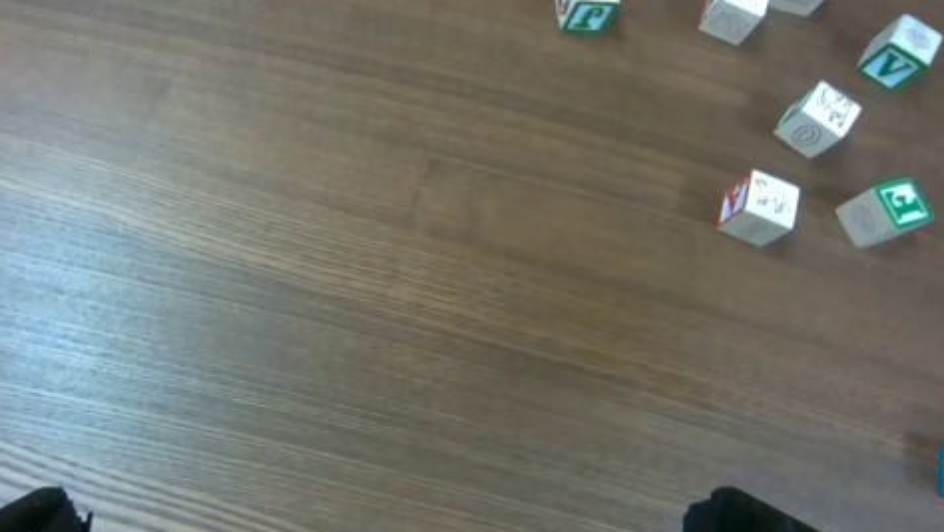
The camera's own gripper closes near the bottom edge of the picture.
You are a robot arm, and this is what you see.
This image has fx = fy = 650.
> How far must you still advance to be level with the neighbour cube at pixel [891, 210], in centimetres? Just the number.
30.0
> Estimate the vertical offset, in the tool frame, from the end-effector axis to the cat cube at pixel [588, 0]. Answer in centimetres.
up 6.0
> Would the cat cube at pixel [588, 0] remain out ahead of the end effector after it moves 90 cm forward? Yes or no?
No
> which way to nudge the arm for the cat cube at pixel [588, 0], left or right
right
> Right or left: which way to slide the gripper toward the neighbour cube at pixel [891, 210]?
right
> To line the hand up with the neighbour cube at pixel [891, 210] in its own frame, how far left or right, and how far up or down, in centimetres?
right 30.1, down 5.2
